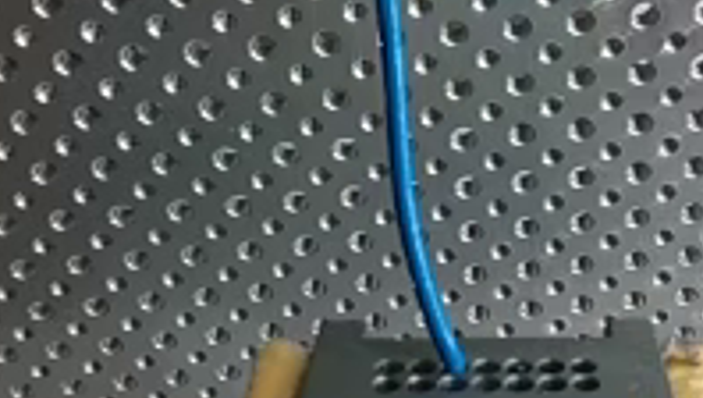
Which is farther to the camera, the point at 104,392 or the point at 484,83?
the point at 104,392

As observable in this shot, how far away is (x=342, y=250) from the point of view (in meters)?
0.387

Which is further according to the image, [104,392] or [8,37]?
[104,392]

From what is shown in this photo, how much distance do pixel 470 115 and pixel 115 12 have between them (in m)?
0.115

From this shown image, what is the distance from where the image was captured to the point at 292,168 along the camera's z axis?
1.210 ft

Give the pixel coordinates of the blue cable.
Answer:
(399,37)

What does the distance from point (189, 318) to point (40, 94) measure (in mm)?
102

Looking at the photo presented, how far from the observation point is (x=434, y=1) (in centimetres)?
33.1

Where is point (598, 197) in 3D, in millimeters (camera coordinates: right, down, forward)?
(87, -1, 370)

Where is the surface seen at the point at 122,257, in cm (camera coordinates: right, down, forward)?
(-8.1, 2.1, 39.2)

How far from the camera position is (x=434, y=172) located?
367mm

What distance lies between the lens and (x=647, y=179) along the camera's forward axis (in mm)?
366

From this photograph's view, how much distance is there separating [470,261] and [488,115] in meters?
0.060

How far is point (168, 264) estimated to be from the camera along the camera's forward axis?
394mm

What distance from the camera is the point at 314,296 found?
0.401 metres

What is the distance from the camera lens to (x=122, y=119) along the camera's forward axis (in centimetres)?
35.9

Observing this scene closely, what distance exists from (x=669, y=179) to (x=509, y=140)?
6.0cm
